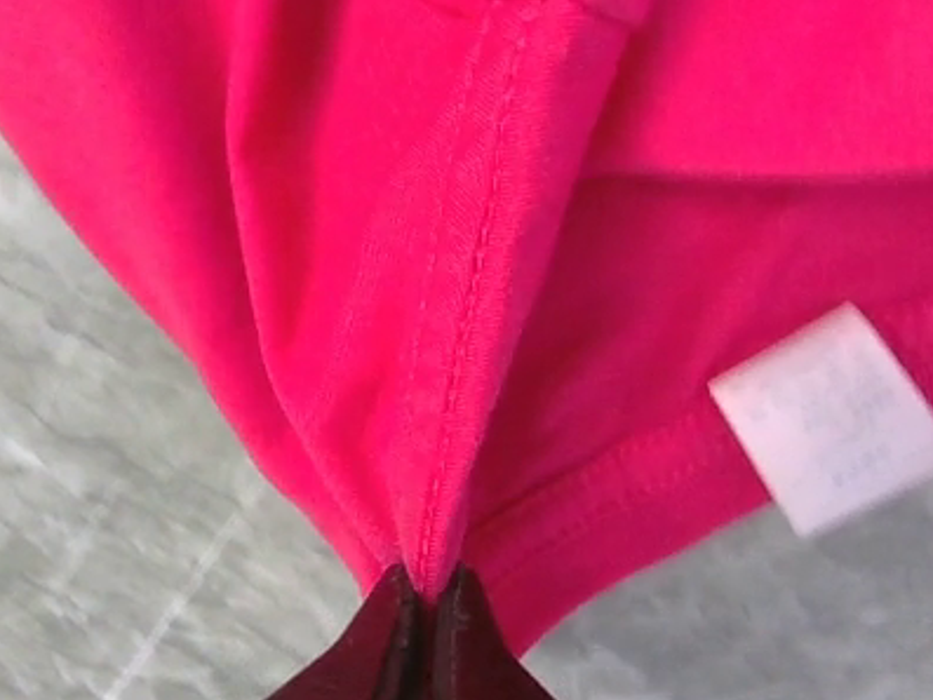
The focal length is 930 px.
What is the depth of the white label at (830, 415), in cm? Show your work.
Physical size ≈ 3.0 cm
Opposite edges: (786, 341), (881, 501)
Size in pixels = √((881 − 786)² + (501 − 341)²) = 186 px
Distance from the camera = focal length × physical size / size in pixels = 930 × 3.0 / 186 = 15.0 cm
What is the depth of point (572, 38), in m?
0.129
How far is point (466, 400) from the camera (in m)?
0.142
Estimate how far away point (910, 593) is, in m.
0.172
